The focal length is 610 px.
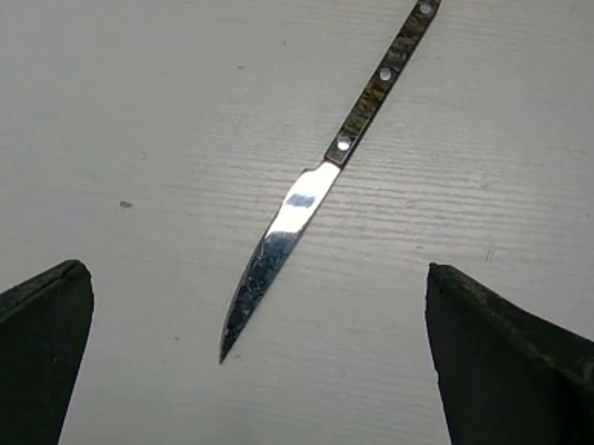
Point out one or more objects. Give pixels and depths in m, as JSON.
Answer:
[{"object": "dark-handled knife", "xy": [328, 180], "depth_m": 0.331}]

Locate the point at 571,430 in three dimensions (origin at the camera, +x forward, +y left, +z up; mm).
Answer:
(76, -34, -26)

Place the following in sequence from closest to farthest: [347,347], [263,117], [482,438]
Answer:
[482,438]
[347,347]
[263,117]

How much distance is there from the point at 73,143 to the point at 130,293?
0.305ft

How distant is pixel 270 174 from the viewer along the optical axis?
1.100 feet

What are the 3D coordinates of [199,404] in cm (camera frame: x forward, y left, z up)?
(31.7, 5.1, -9.5)

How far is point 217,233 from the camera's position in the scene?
331mm

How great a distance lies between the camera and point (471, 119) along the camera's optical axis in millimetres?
337

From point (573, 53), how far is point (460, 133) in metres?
0.08

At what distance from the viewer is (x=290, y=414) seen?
0.31 metres

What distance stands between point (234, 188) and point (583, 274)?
191 millimetres

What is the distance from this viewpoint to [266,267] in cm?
32.4

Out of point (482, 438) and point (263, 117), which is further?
point (263, 117)

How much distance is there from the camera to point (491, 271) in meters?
0.32

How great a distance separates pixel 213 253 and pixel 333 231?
0.217 feet

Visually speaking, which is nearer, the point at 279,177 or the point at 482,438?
the point at 482,438

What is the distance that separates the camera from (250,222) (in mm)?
331

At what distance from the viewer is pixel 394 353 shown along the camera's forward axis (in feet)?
1.04
